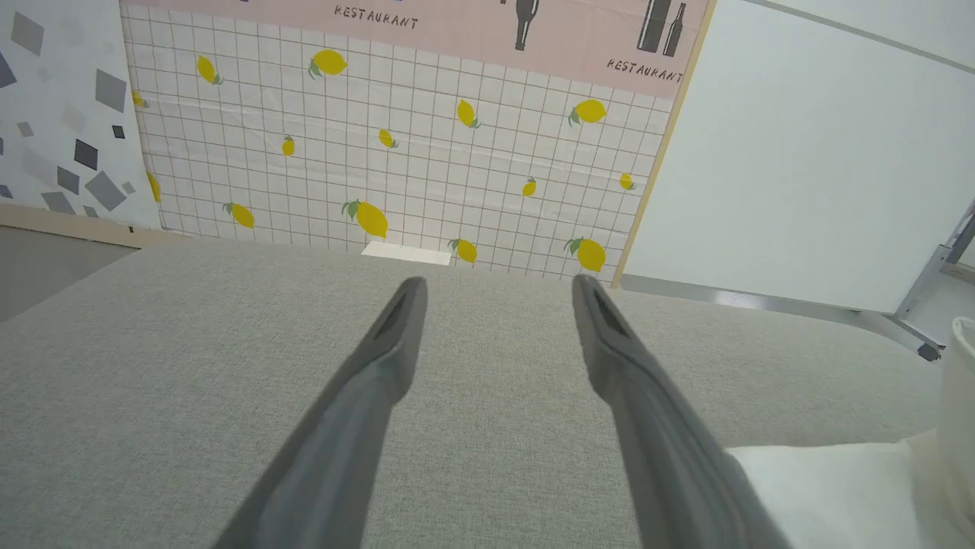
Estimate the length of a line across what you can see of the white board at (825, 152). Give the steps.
Actual size ~ 78.7 cm
Edge pixels: (778, 296), (864, 38)
Size in pixels = sqrt((864 - 778)**2 + (296 - 38)**2) = 272 px
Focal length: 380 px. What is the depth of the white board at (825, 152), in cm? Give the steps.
Distance from the camera = focal length * actual size / size in pixels = 380 * 78.7 / 272 = 109.9 cm
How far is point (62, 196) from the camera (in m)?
0.977
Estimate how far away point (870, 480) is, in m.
0.275
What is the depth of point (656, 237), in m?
1.182
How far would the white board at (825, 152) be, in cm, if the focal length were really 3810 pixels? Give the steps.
Distance from the camera = focal length * actual size / size in pixels = 3810 * 78.7 / 272 = 1102.4 cm
